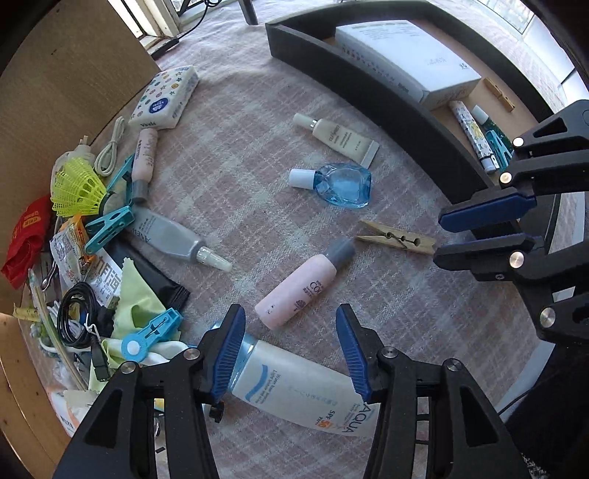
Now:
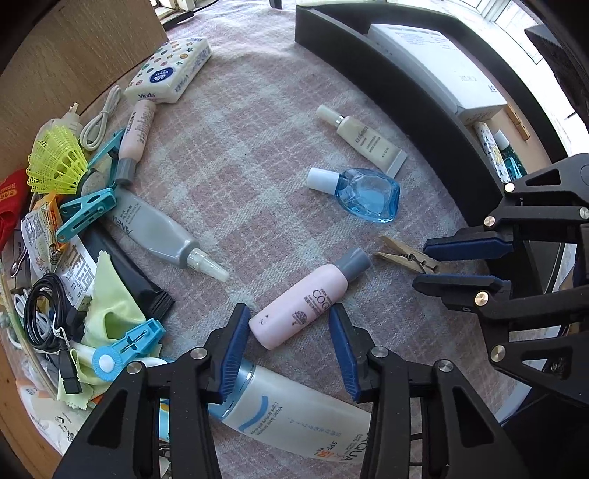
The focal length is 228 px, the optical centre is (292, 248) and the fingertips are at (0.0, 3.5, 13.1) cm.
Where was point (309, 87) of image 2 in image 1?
[286, 97]
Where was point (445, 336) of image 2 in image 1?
[436, 308]
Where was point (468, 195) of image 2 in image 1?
[445, 172]
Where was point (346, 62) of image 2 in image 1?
[317, 68]
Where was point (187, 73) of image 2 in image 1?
[180, 101]
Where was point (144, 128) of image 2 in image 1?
[151, 153]
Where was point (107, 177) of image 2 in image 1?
[124, 197]
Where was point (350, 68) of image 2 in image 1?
[322, 74]
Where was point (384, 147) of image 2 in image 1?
[357, 141]
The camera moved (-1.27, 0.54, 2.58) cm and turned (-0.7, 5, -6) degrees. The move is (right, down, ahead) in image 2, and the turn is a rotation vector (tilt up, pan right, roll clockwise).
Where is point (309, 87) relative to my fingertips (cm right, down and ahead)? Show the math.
Same point in image 1: (286, 97)
Lens distortion: too large to triangulate
Depth: about 13.9 cm
Right of the camera: about 1.3 cm
Down from the camera: about -12.1 cm
Offset = (right, down, depth) - fingertips = (1.3, -12.1, 13.9) - (0.0, 3.5, 13.1) = (1.3, -15.6, 0.8) cm
Between the fingers? no
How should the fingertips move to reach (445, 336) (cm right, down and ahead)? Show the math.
Same point in image 1: (436, 308)
Lens distortion: too large to triangulate
Depth: about 12.2 cm
Right of the camera: about 10.6 cm
Down from the camera: about 6.1 cm
Offset = (right, down, depth) - fingertips = (10.6, 6.1, 12.2) - (0.0, 3.5, 13.1) = (10.6, 2.6, -0.9) cm
Between the fingers? no
